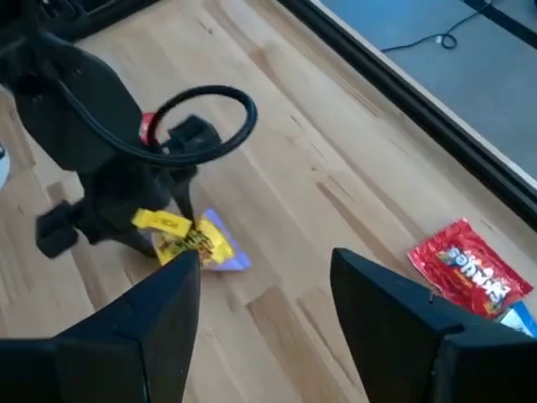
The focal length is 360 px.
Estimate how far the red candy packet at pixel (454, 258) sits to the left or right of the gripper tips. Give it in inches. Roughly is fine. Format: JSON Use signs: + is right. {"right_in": 8}
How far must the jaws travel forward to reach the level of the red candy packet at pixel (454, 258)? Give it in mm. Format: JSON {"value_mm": 201}
